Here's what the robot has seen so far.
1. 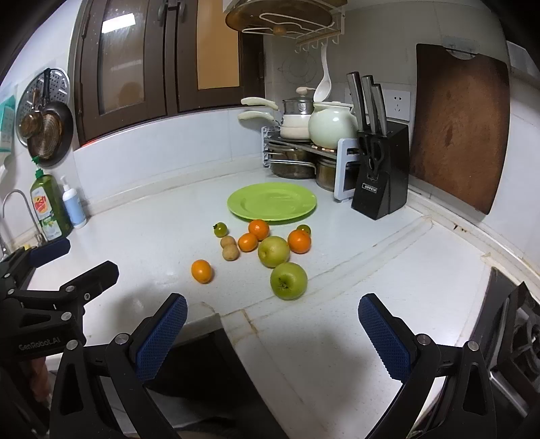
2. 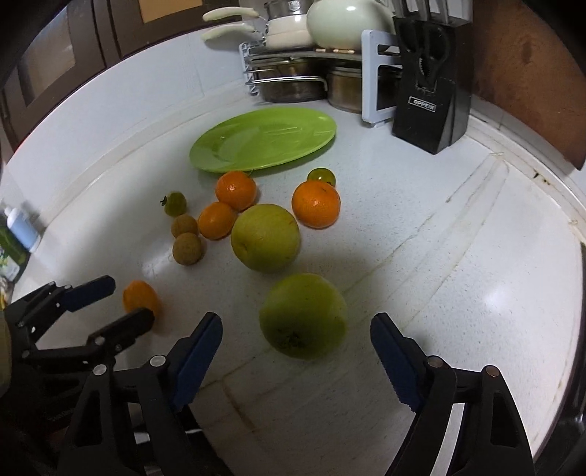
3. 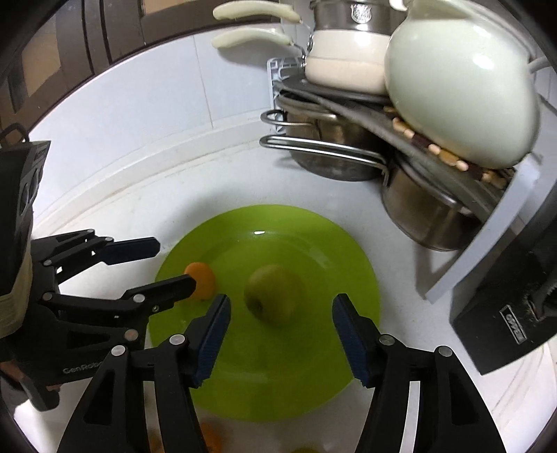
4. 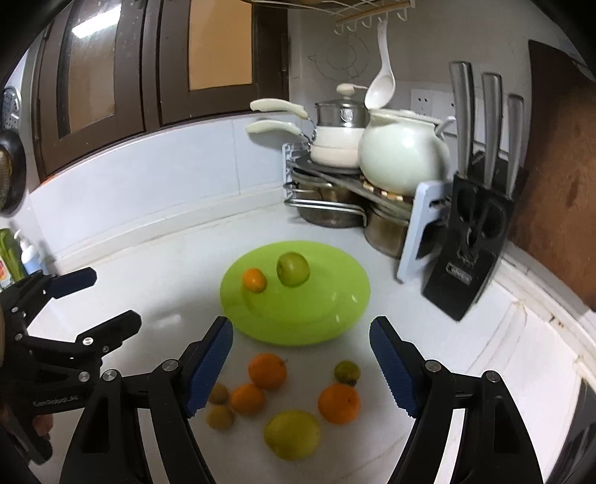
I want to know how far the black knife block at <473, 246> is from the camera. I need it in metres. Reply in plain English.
Roughly 0.234 metres from the viewpoint.

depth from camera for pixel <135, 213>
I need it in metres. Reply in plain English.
Close to 0.451 metres.

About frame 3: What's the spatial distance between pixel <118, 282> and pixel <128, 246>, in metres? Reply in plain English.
Around 0.127 metres, point to point.

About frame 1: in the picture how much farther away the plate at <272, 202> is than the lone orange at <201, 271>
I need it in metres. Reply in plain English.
Around 0.238 metres, I think.

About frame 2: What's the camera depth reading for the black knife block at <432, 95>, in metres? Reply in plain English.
It's roughly 0.208 metres from the lens.

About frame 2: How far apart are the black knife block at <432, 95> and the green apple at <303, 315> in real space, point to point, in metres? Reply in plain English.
The distance is about 0.318 metres.

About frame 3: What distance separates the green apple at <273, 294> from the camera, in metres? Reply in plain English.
It's about 0.169 metres away.

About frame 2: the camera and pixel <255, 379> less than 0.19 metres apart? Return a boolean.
true

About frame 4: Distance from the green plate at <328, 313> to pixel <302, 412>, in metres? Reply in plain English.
Somewhere around 0.154 metres.

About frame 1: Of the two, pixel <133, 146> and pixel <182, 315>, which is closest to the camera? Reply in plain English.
That would be pixel <182, 315>.

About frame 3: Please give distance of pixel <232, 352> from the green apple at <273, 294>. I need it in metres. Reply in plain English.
Around 0.065 metres.

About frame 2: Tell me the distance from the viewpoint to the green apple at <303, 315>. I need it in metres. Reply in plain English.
I'd say 0.106 metres.

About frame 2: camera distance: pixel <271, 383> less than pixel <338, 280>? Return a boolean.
true

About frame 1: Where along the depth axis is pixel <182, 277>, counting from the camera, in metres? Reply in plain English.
The camera is 0.318 metres from pixel <182, 277>.

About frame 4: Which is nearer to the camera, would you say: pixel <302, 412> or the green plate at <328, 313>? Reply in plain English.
Looks like pixel <302, 412>.

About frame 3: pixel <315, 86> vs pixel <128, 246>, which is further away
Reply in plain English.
That would be pixel <315, 86>.

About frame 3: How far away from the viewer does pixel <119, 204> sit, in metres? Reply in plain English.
Around 0.323 metres.

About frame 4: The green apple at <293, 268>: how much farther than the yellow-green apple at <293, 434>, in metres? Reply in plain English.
Around 0.184 metres deeper.

